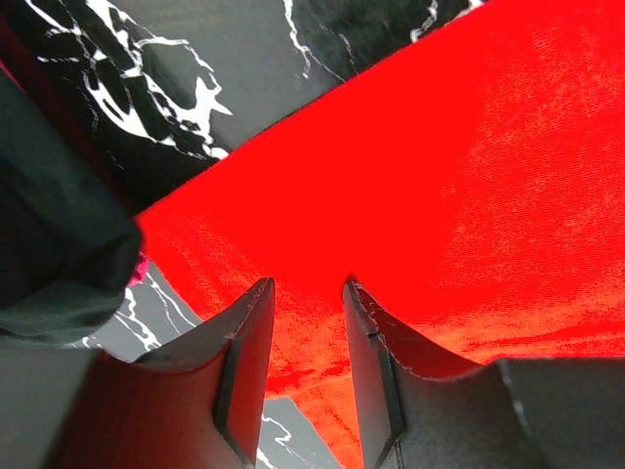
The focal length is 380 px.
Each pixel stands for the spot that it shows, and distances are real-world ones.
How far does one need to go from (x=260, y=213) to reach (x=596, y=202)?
0.105 metres

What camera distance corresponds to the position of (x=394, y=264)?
0.449 ft

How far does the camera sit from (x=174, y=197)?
148 millimetres

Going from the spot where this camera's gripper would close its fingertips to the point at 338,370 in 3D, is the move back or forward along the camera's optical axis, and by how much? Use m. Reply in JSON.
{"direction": "forward", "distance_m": 0.030}

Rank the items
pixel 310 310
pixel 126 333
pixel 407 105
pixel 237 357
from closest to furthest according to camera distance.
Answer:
pixel 237 357 → pixel 407 105 → pixel 310 310 → pixel 126 333

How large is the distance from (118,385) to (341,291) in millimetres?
117

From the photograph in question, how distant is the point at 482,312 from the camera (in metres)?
0.135

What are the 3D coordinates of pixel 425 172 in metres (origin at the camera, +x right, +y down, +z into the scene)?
(0.034, -0.020, 0.115)

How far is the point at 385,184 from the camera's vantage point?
0.397 feet

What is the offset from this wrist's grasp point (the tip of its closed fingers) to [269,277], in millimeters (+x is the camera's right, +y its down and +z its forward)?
(-16, -4, 1)

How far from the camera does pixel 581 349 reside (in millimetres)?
132

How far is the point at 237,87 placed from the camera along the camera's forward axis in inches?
4.78

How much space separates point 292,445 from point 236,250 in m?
0.157

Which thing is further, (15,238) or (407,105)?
(15,238)

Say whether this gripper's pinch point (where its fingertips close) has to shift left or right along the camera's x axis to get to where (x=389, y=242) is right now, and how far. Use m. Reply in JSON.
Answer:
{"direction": "right", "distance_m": 0.028}

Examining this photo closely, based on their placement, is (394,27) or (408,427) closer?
(408,427)

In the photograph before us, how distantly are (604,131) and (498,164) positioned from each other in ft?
0.082

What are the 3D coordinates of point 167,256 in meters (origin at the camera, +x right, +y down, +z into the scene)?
(-0.063, 0.008, 0.164)

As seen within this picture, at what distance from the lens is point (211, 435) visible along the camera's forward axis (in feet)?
0.210

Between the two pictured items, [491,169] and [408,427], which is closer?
[408,427]

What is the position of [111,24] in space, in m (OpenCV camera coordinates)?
(-0.067, -0.070, 0.124)

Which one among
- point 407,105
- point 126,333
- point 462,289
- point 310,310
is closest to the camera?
point 407,105

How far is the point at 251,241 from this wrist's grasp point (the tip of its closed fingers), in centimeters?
2.9

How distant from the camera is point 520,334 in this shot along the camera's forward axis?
5.39 inches

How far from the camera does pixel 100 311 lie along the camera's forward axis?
14.0 centimetres

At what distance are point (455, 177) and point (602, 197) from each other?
39 millimetres

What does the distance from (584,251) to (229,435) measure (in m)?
0.111
